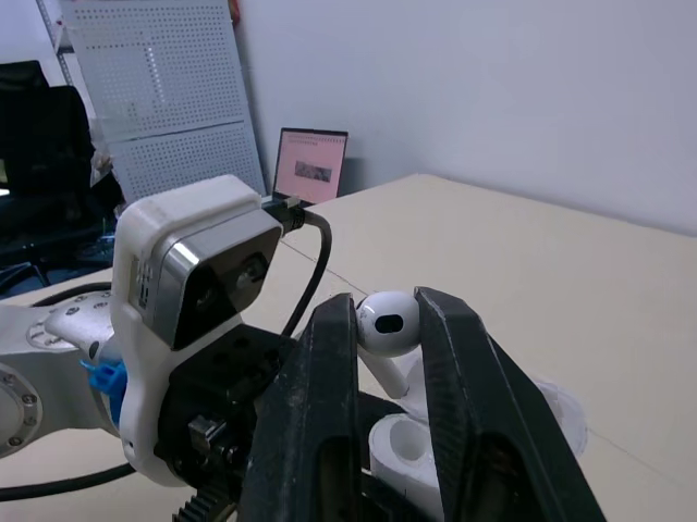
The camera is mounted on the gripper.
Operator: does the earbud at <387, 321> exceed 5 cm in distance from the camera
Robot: Yes
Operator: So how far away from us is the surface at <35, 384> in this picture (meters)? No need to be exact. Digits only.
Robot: 0.19
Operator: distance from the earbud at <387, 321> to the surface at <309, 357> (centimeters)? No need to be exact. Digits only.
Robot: 3
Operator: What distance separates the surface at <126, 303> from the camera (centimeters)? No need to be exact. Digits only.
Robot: 13
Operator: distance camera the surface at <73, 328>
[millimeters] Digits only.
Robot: 193
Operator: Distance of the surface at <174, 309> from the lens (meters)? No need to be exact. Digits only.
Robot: 0.12
